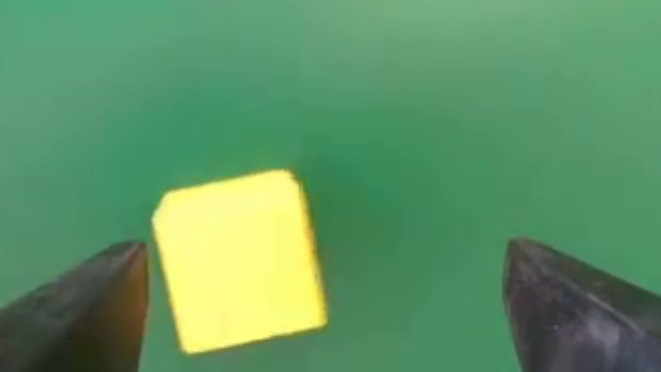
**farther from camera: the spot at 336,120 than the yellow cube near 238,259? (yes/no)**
Yes

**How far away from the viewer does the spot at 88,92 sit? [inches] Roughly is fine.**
About 6 inches

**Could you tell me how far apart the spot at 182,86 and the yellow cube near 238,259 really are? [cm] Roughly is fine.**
About 5 centimeters

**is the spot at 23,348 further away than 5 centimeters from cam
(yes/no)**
Yes

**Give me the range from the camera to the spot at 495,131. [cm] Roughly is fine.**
About 17 centimeters

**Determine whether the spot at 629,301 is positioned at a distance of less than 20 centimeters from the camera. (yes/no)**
Yes

